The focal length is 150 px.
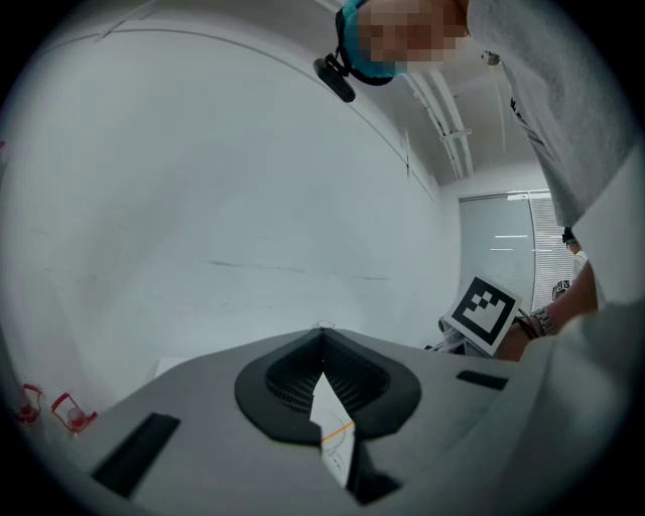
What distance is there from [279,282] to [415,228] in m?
1.22

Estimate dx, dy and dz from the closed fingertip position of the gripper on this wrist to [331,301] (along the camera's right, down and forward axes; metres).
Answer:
(0.030, 0.149, 0.548)

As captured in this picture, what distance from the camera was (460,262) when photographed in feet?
5.49

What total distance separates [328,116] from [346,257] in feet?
2.30

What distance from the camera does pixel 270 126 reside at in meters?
0.44

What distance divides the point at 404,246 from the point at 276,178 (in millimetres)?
990

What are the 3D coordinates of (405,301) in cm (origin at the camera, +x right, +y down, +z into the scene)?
(67.1, 36.8, 111.2)

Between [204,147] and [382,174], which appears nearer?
[204,147]

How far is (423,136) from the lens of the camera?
1.51m

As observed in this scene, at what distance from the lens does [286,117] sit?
46.7 cm

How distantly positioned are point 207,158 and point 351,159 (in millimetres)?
638

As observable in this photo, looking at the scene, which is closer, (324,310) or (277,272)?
(277,272)

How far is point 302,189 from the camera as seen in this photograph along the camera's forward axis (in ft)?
1.79

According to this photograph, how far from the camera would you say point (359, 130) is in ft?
2.40

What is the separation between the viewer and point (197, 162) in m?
0.32

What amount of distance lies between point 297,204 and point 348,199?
0.907 feet

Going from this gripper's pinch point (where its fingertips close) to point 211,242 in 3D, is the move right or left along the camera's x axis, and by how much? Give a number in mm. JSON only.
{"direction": "left", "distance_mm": 324}

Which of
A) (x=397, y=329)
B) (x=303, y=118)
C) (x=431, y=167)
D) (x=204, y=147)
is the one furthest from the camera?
(x=431, y=167)

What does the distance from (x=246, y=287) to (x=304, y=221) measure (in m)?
0.31

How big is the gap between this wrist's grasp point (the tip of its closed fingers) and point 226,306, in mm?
434

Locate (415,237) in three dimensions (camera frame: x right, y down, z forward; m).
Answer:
(0.807, -0.166, 1.192)

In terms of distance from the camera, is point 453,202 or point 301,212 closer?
point 301,212

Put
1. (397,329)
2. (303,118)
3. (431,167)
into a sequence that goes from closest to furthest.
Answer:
(303,118)
(397,329)
(431,167)

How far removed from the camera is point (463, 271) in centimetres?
163.9

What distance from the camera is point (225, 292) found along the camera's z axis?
40.5cm

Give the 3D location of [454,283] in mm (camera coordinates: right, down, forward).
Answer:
(1782, 371, 1670)

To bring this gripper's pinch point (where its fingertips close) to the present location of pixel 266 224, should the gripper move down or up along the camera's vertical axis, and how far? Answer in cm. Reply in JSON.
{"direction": "up", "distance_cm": 15.8}
